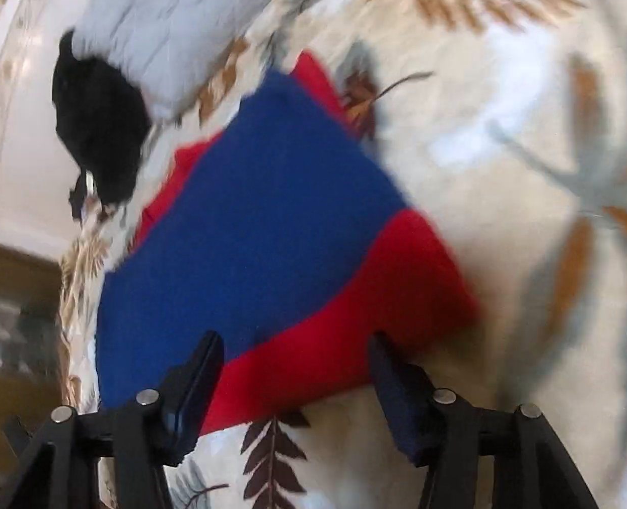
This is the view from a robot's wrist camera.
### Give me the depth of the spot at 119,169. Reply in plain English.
The spot at 119,169 sits about 20.9 in away.

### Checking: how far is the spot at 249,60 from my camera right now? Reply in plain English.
Roughly 12.3 in.

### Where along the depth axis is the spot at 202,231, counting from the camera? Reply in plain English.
Estimated at 9.2 in.

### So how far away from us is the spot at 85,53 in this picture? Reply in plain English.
The spot at 85,53 sits about 14.6 in away.

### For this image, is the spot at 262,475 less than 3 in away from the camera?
No.

